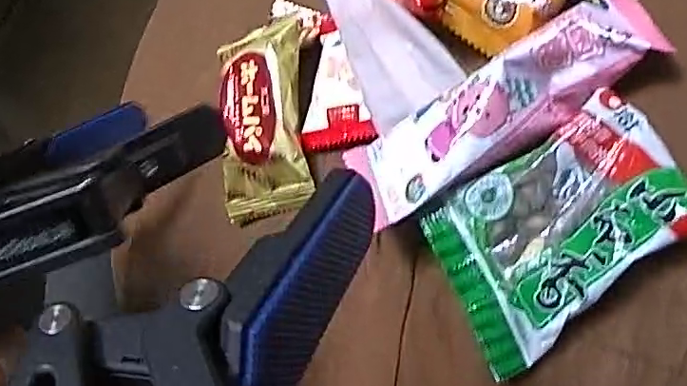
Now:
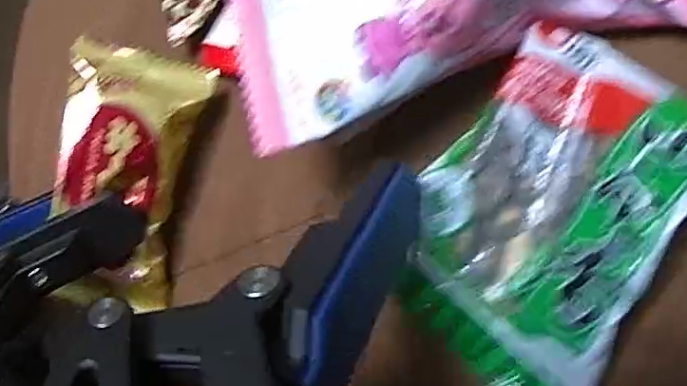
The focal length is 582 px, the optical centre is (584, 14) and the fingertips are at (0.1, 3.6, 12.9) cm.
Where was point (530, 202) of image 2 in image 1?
[556, 216]
